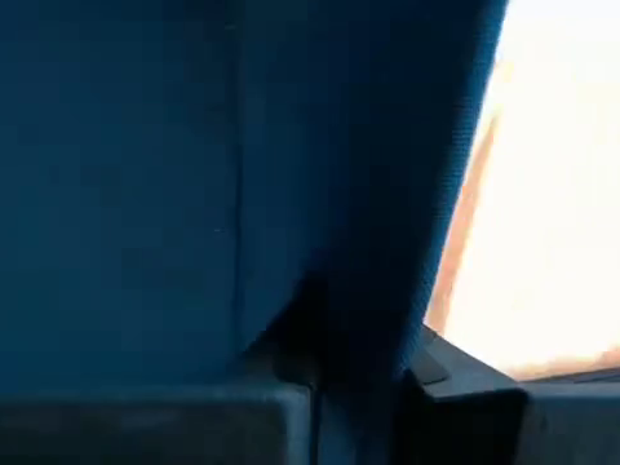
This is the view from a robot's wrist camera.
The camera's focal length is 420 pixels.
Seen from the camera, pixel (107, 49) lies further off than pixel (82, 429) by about 0.101 m.
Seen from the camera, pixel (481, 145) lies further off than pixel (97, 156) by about 0.065 m.
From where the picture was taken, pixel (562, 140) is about 0.221 m away.
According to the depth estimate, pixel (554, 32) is 0.195 m from the camera.
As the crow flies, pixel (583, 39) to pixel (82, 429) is 0.248 m.
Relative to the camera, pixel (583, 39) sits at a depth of 0.199 m.
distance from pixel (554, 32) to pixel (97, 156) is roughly 0.207 m
